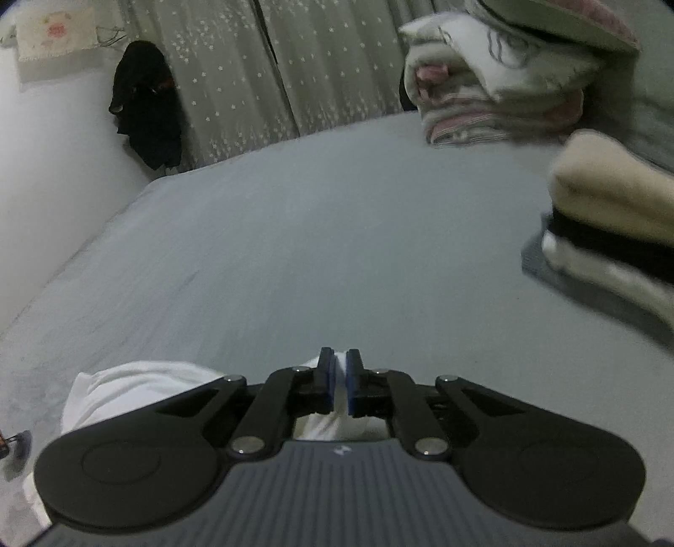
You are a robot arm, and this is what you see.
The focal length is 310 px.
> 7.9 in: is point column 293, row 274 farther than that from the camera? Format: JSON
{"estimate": true}
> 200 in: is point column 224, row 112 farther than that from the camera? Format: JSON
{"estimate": false}
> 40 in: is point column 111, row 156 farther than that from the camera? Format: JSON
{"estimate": true}
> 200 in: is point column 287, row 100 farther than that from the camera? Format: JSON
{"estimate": false}
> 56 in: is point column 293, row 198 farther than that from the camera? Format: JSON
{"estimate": false}
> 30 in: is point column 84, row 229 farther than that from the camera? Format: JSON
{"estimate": true}
